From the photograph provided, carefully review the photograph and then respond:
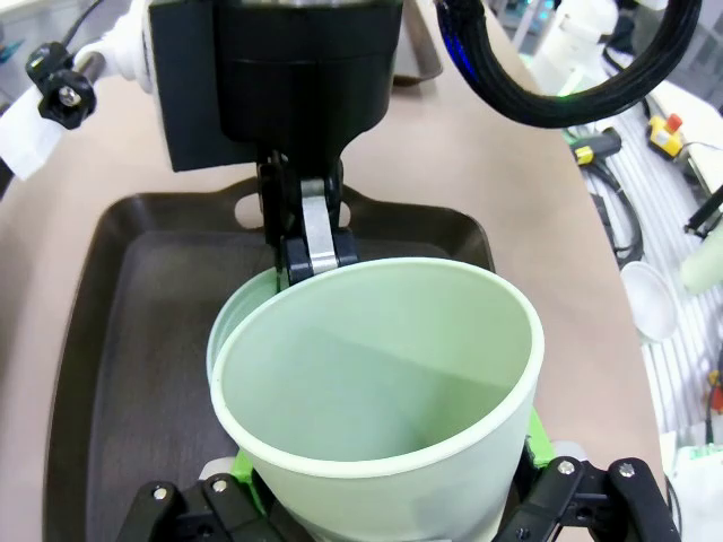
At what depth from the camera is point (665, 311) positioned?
447mm

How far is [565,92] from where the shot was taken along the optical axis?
679 millimetres

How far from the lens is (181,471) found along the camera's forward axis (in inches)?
8.19

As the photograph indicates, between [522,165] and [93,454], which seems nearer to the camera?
[93,454]

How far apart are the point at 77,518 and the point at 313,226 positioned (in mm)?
227

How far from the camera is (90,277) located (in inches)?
9.35

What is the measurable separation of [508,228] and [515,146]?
0.392 ft

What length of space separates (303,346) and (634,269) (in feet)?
1.66

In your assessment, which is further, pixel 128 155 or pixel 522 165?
pixel 522 165

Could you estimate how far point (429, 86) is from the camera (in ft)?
1.42

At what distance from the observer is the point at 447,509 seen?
3.06 inches

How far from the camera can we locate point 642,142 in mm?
736

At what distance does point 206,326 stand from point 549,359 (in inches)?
9.75

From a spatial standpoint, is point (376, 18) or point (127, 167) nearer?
point (376, 18)

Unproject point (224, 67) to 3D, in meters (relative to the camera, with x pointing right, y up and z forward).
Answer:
(-0.042, 0.065, 0.112)

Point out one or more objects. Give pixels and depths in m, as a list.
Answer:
- tumbler (373, 373): 0.140 m

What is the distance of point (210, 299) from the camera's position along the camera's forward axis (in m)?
0.27

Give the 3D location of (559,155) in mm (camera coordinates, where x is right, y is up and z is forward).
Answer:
(223, 136, 411)
